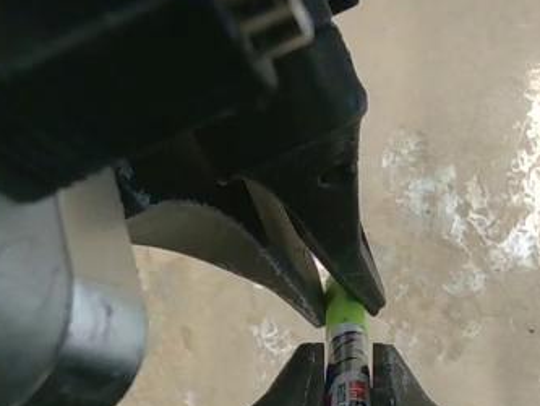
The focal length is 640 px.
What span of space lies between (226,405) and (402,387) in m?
0.226

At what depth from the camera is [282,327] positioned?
12.68 inches

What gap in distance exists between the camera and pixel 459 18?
1.146 ft

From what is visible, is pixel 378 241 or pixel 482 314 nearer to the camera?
pixel 482 314

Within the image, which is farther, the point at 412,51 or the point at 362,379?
the point at 412,51

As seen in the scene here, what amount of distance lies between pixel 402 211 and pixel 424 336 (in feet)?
0.213

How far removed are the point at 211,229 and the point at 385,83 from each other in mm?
243

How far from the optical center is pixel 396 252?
0.316 m

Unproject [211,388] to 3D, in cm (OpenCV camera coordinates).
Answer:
(-3.0, 9.5, 32.3)

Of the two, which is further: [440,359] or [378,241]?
[378,241]

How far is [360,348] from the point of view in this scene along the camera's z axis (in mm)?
143

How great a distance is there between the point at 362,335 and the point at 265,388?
0.178 metres

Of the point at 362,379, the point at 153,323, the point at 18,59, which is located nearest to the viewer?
the point at 18,59

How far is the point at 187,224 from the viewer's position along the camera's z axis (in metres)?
0.122

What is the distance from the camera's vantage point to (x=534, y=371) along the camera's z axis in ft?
0.903

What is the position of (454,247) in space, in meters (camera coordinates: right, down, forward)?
(0.091, 0.022, 0.307)

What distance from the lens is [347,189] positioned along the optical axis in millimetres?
131

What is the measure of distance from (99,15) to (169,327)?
0.313m

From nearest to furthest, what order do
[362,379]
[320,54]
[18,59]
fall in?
[18,59], [320,54], [362,379]

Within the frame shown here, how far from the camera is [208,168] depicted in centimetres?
12.0

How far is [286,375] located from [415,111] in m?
0.248

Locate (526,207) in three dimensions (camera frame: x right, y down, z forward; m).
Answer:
(0.126, 0.001, 0.302)

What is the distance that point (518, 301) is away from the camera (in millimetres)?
288
